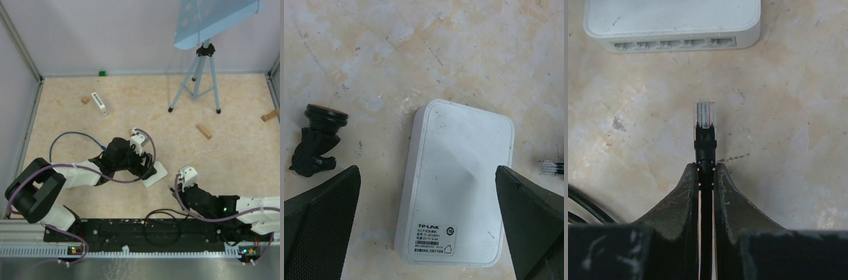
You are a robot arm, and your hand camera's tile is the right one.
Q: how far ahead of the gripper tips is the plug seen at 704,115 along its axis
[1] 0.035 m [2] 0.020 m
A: [2]
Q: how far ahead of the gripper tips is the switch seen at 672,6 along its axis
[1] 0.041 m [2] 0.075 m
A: [2]
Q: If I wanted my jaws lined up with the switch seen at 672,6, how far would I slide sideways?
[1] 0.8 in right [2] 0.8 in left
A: [2]
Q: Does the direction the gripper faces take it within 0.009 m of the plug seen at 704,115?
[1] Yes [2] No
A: [2]
